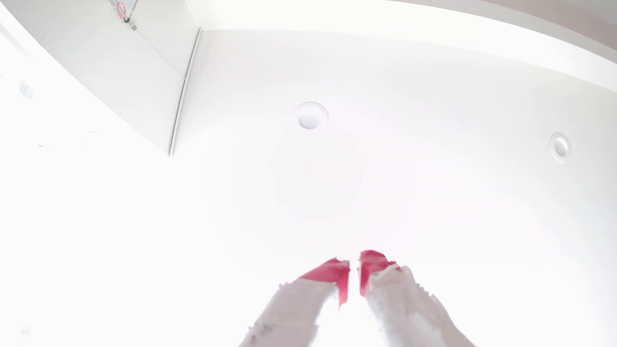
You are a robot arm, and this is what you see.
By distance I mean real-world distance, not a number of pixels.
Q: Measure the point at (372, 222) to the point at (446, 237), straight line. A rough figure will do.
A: 14 centimeters.
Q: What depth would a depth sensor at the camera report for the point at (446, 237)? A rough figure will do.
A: 70 centimeters.
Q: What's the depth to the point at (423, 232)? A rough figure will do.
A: 70 centimeters.
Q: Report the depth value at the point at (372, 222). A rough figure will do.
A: 70 centimeters.
